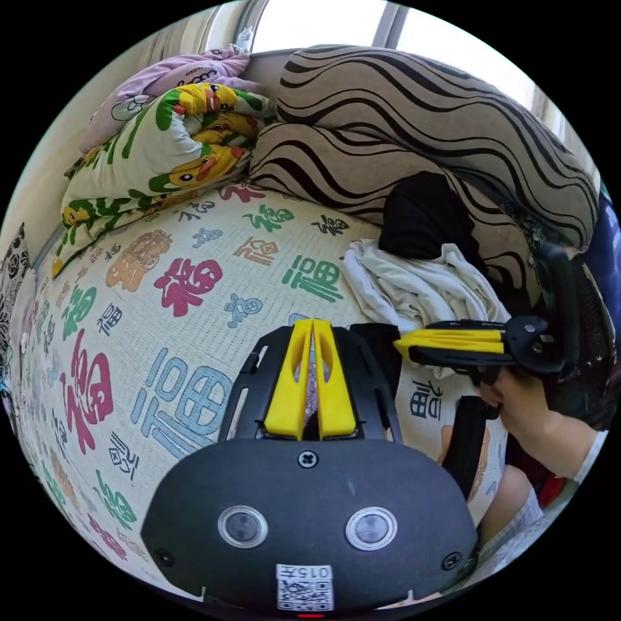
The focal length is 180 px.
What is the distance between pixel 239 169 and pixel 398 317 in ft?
1.892

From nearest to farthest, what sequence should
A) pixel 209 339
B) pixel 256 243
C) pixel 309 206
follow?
pixel 209 339
pixel 256 243
pixel 309 206

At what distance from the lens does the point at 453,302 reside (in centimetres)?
18.6

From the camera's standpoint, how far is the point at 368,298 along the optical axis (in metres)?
0.243

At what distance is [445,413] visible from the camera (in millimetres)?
188

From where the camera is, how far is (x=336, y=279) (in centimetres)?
27.8

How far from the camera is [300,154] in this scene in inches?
12.97

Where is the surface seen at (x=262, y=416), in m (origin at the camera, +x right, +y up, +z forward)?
(-0.021, -0.039, 0.064)

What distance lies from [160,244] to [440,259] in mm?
510

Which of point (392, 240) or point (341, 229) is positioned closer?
point (392, 240)

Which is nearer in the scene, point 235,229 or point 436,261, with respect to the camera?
point 436,261

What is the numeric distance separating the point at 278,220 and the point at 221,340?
0.896 feet

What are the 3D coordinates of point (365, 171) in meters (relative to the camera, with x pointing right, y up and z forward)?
(0.113, 0.321, 0.315)

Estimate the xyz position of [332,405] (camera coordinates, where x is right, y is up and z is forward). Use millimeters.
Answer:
(7, -36, 69)

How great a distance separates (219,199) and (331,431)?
0.529 m

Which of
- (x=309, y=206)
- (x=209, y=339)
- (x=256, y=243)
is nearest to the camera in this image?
(x=209, y=339)

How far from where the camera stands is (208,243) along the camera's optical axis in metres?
0.283

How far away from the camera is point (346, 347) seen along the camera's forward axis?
0.317 ft

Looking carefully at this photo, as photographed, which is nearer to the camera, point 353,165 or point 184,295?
point 184,295

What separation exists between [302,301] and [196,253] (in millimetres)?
212

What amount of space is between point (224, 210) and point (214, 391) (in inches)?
15.04

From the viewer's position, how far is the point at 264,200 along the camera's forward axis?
1.264ft

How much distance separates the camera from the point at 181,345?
0.616 ft
